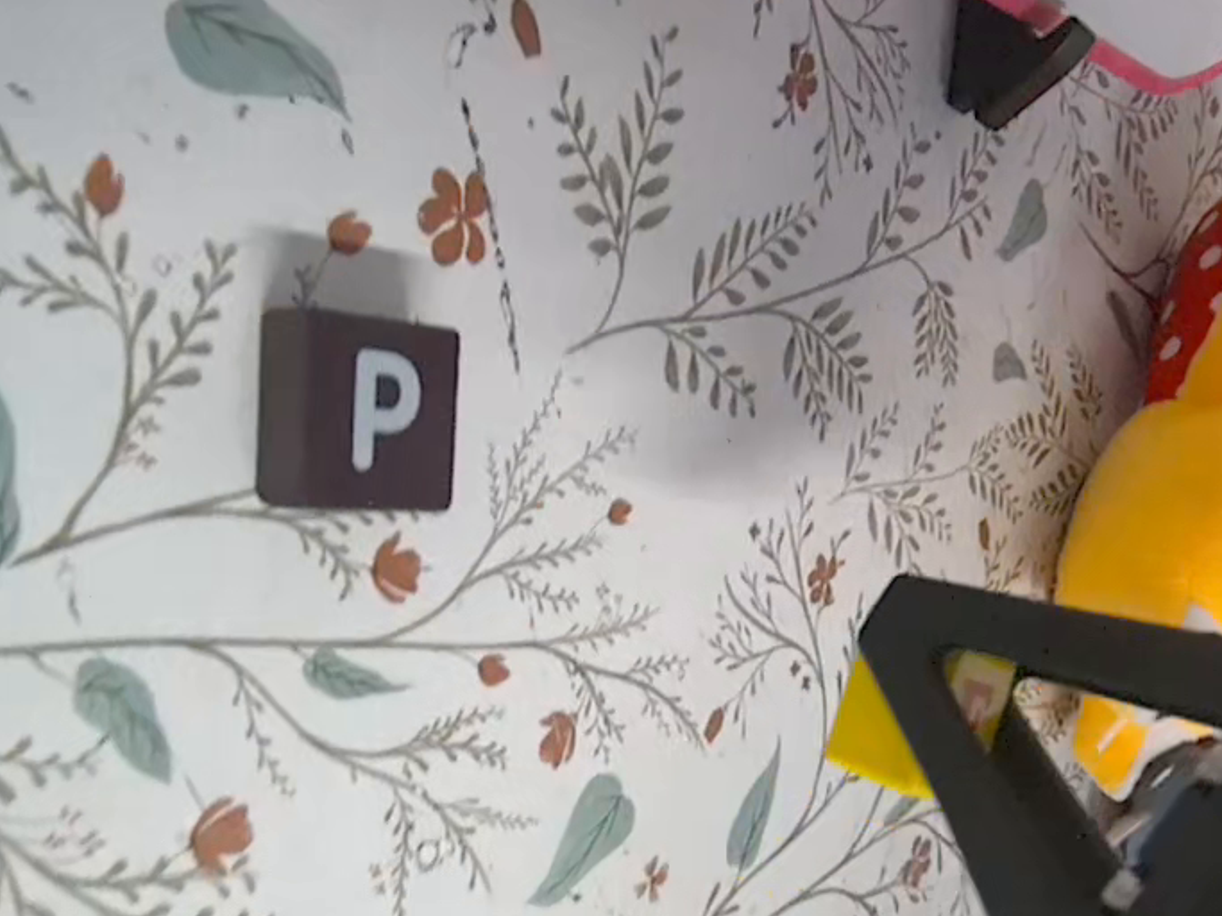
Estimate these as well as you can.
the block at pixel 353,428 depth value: 192 millimetres
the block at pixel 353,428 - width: 32 millimetres
